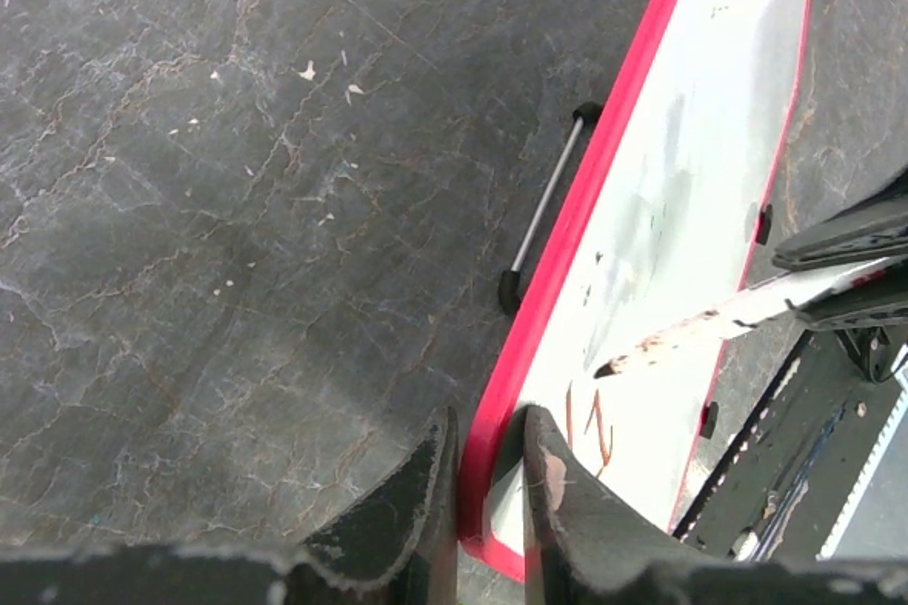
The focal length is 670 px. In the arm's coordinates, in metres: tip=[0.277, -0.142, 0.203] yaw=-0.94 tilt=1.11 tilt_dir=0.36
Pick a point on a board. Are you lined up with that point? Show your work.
Board: at (645, 256)
Going straight down, the gripper lands at: (302, 434)
Error right in the image ≈ 0.062 m
Error up in the image ≈ 0.051 m
Image right, in the arm's axes = (cos(yaw), sin(yaw)) = (cos(-0.94), sin(-0.94)) = (0.590, -0.808)
Image up, in the arm's axes = (-sin(yaw), cos(yaw)) = (0.808, 0.590)
Move = error right × image right + error up × image up = 0.062 × (0.590, -0.808) + 0.051 × (0.808, 0.590) = (0.078, -0.020) m
Goal = tip + move = (0.277, -0.142) + (0.078, -0.020) = (0.355, -0.162) m
Length of the move = √(0.078² + (-0.020)²) = 0.081 m
Lined up (within 0.02 m)? 0.081 ≥ 0.02, so no
